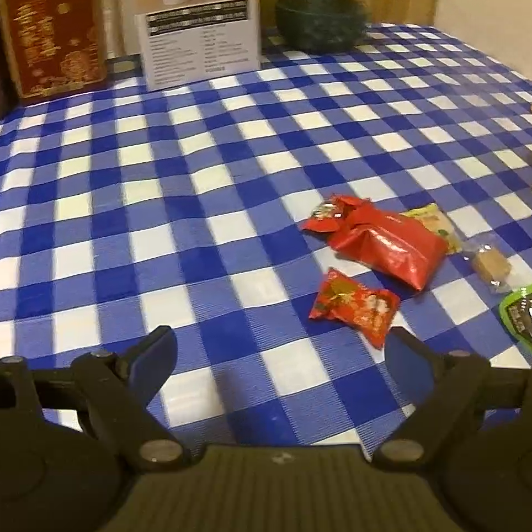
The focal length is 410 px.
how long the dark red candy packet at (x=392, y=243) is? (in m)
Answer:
0.066 meters
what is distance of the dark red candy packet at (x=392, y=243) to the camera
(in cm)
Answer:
23.5 centimeters
